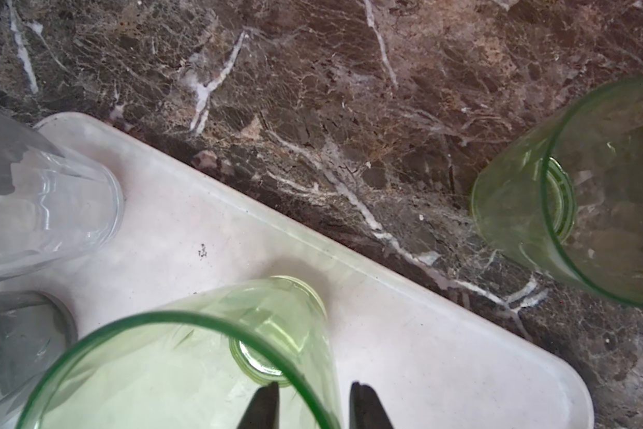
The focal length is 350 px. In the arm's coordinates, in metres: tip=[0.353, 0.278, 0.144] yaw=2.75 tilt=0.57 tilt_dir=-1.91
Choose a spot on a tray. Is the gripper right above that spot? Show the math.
Tray: at (486, 402)
Going straight down, the gripper lands at: (311, 402)
Error right in the picture: about 0.105 m
Error up in the picture: about -0.050 m
Picture right, in the arm's axes = (cos(yaw), sin(yaw)) = (cos(2.75), sin(2.75)) = (-0.924, 0.382)
Picture up, in the arm's axes = (-sin(yaw), cos(yaw)) = (-0.382, -0.924)
Move = error right * picture right + error up * picture up = 0.105 * (-0.924, 0.382) + (-0.050) * (-0.382, -0.924) = (-0.078, 0.086) m
Goal = tip + move = (0.353, 0.278) + (-0.078, 0.086) = (0.275, 0.364) m
Length of the move = sqrt((-0.078)^2 + 0.086^2) = 0.116 m
Lined up (within 0.02 m)? 0.116 >= 0.02, so no
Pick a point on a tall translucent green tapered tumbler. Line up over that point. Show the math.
Tall translucent green tapered tumbler: at (620, 202)
Going straight down, the gripper lands at: (311, 402)
Error right in the picture: about 0.162 m
Error up in the picture: about 0.063 m
Picture right, in the arm's axes = (cos(yaw), sin(yaw)) = (cos(2.75), sin(2.75)) = (-0.924, 0.382)
Picture up, in the arm's axes = (-sin(yaw), cos(yaw)) = (-0.382, -0.924)
Move = error right * picture right + error up * picture up = 0.162 * (-0.924, 0.382) + 0.063 * (-0.382, -0.924) = (-0.174, 0.004) m
Goal = tip + move = (0.353, 0.278) + (-0.174, 0.004) = (0.179, 0.282) m
Length of the move = sqrt((-0.174)^2 + 0.004^2) = 0.174 m
Already lined up (within 0.02 m)? 0.174 >= 0.02, so no
